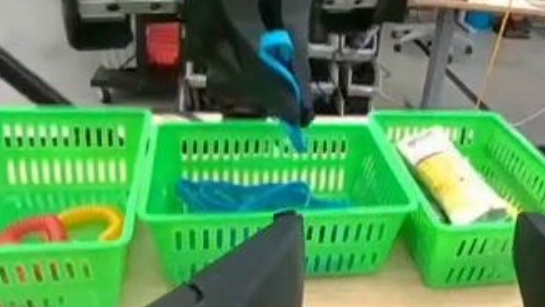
I'd like the distance from the camera to pixel 414,69.
Answer: 3.38m
what is distance of pixel 544,0 to the camera
Answer: 2.22m
Next: depth of pixel 325,176 minus depth of pixel 335,284.
Answer: 0.08m
Which one is more in the foreground, pixel 347,59 or pixel 430,67?
Answer: Pixel 347,59
